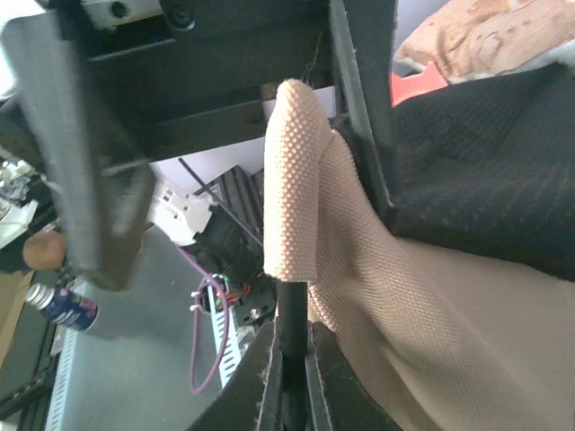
Estimate the distance between the camera and the surface at (141, 202). Report lengths in metres. A rough figure will do. Tell me briefly. Depth: 0.12m.
Estimate the distance between the camera and the thin black pole seen at (289, 333). Report lengths in metres. A rough figure will do. Tell me briefly. Depth: 0.08m.
Estimate the distance between the camera and the surface at (112, 326). Report lengths in metres. A rough figure will do. Tell me briefly. Depth: 0.70m.
Estimate the distance between the camera and the surface at (178, 132). Report lengths in metres. A rough figure will do. Tell me briefly. Depth: 0.14m.
Estimate the distance between the camera and the surface at (163, 75). Report lengths in metres. A rough figure will do. Tell me briefly. Depth: 0.12m.
